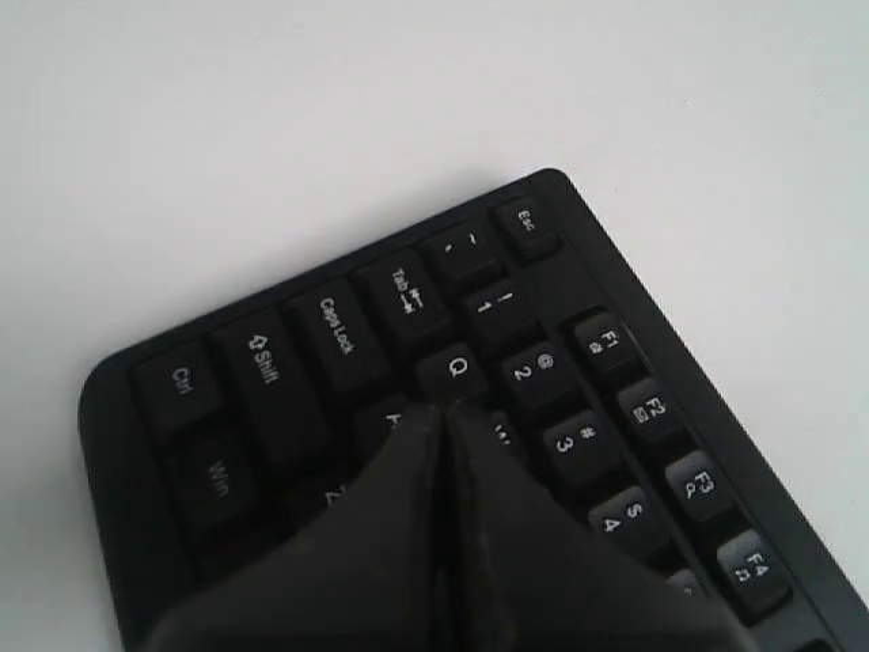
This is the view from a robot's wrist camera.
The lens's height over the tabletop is 173 mm.
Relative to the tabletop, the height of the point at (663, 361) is 20 mm.
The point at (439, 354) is 20 mm above the tabletop.
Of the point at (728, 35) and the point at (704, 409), the point at (704, 409) is higher.
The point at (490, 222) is 19 mm above the tabletop.
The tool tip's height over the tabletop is 51 mm.
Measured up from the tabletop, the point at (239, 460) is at 18 mm.
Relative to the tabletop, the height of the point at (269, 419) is 19 mm.
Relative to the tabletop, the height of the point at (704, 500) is 22 mm.
